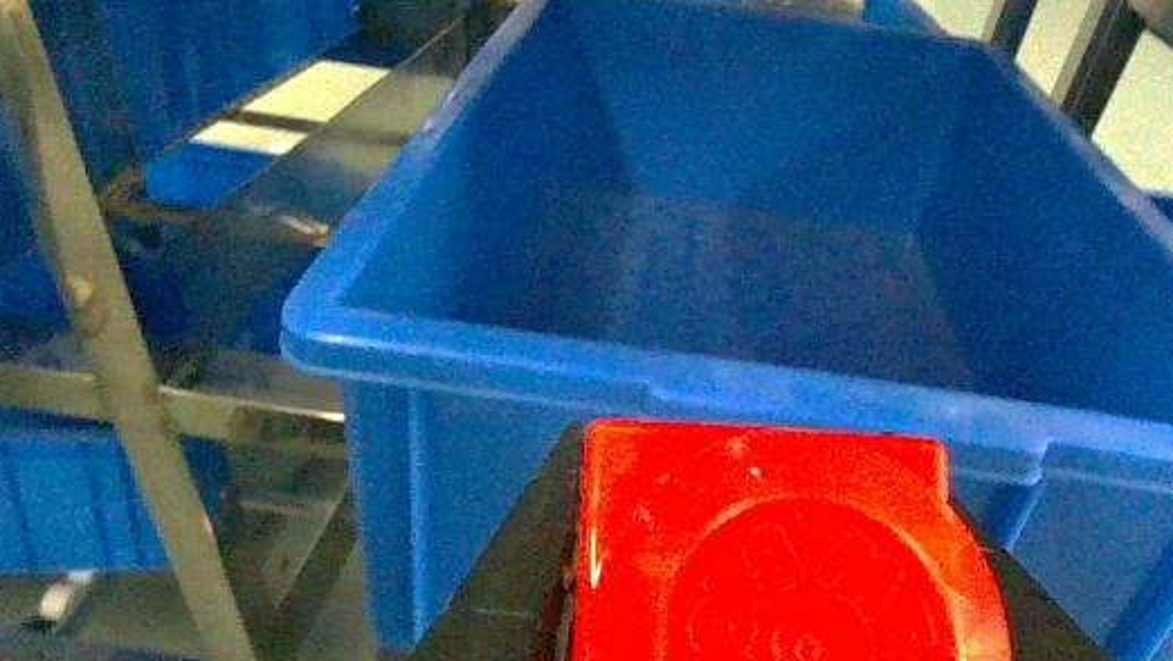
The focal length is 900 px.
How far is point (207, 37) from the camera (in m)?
0.797
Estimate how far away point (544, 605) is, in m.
0.066
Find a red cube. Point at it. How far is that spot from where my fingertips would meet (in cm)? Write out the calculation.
Where the fingertips would meet: at (727, 453), depth ~ 10.1 cm
Red cube: at (778, 608), depth ~ 6.5 cm
Forward = object depth - fingertip depth = 6.5 - 10.1 = -3.6 cm
Right of the fingertips ~ 0.1 cm
Down from the fingertips ~ 0.3 cm
Distance = sqrt(forward**2 + right**2 + down**2) = sqrt((-3.6)**2 + 0.1**2 + 0.3**2) = 3.6 cm
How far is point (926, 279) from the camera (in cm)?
70.4
